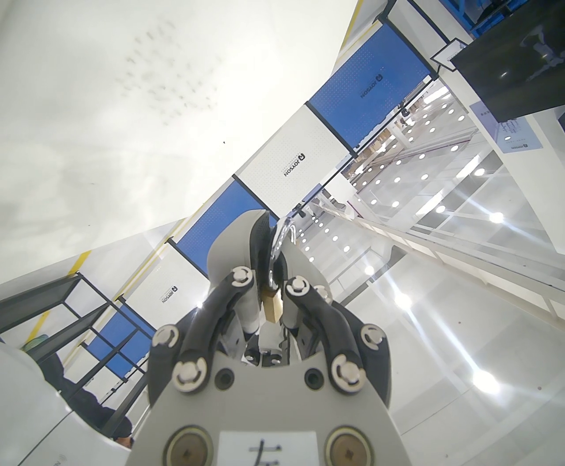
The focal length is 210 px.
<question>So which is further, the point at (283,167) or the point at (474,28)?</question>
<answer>the point at (283,167)</answer>
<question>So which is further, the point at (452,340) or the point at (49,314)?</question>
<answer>the point at (452,340)</answer>
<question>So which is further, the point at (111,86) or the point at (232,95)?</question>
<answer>the point at (232,95)</answer>
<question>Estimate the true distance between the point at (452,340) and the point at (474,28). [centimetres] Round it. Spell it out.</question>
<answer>seven hundred eighty-four centimetres</answer>
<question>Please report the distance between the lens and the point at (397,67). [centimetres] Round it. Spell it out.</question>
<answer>two hundred seventy-five centimetres</answer>
